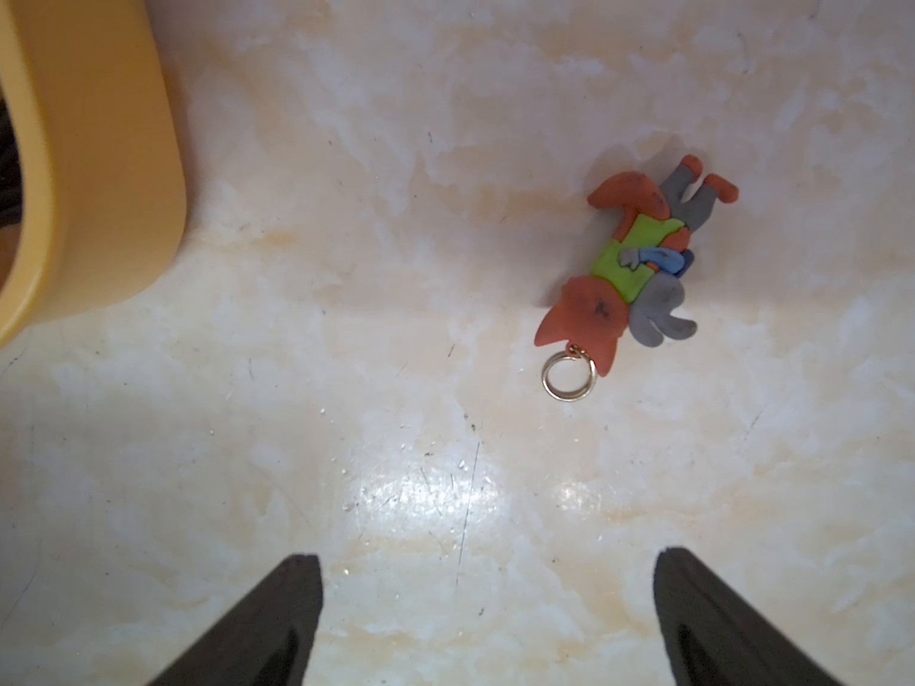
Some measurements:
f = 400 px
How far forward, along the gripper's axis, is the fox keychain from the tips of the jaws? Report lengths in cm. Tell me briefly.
7.6 centimetres ahead.
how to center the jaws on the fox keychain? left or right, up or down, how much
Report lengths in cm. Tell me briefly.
Move the gripper 5.2 centimetres right and 4.2 centimetres up.
